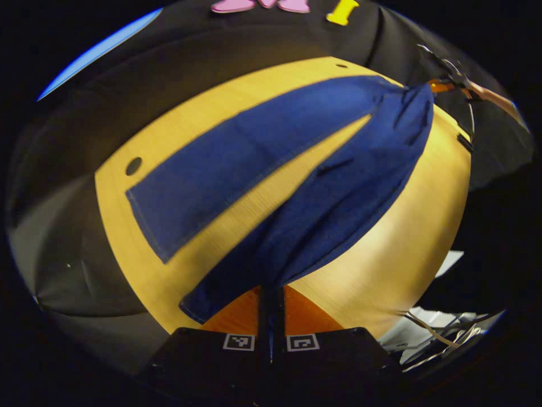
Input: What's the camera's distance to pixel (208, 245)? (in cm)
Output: 25.0 cm
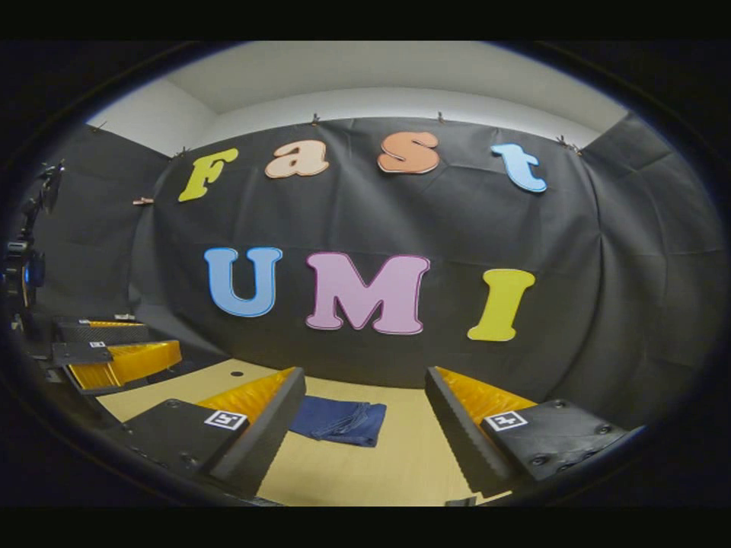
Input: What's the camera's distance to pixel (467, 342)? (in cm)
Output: 61.3 cm
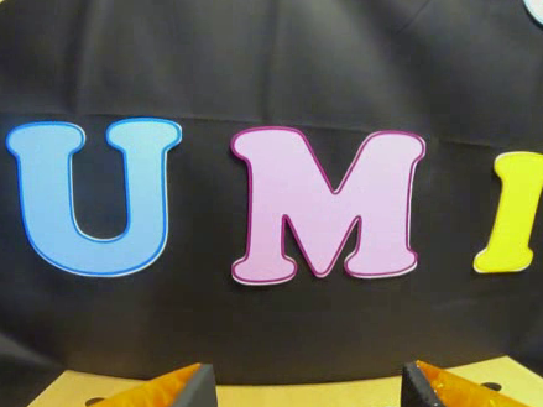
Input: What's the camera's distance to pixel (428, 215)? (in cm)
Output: 71.1 cm
